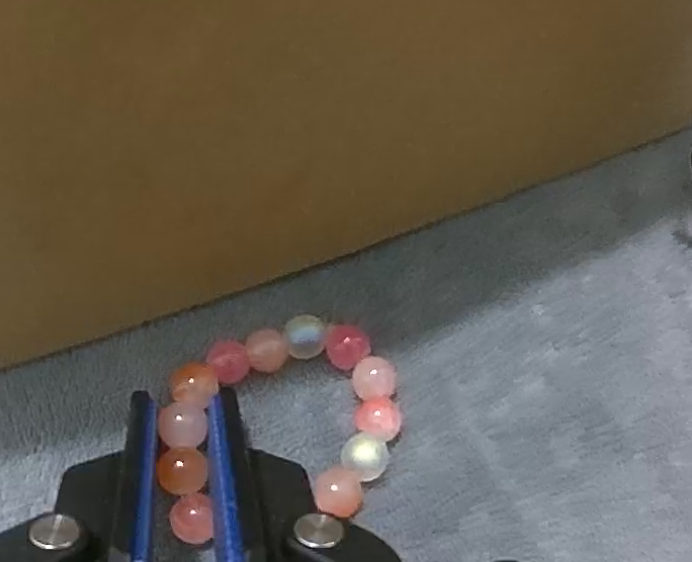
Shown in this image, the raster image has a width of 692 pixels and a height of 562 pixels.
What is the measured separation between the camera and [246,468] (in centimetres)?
9.3

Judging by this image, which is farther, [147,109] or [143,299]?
[143,299]

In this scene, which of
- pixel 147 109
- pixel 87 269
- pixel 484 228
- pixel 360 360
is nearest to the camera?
pixel 147 109

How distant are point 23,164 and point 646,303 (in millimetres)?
147

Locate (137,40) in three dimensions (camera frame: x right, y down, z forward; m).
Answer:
(-0.028, -0.035, 0.080)

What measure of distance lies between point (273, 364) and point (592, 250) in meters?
0.091

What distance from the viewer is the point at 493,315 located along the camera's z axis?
0.479 ft

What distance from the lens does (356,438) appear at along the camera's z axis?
123 mm

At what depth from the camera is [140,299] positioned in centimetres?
12.9

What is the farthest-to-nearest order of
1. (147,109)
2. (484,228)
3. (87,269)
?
(484,228) > (87,269) > (147,109)

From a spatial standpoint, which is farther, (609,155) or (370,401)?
(609,155)

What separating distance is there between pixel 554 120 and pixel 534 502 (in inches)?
3.48

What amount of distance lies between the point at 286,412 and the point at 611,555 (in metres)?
0.078

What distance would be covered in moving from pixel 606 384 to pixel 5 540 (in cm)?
12.7

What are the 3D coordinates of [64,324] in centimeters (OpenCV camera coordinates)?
(-6.0, 1.0, 12.4)

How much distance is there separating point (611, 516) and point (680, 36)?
121mm

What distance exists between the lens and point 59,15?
0.071 m

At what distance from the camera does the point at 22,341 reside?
0.122 metres

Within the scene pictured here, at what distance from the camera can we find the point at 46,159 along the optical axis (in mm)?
89

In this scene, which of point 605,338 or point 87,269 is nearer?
point 87,269

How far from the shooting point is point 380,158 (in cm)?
12.7

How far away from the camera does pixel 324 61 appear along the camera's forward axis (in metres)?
0.100

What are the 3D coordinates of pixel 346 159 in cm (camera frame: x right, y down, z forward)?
(0.1, -2.4, 12.2)
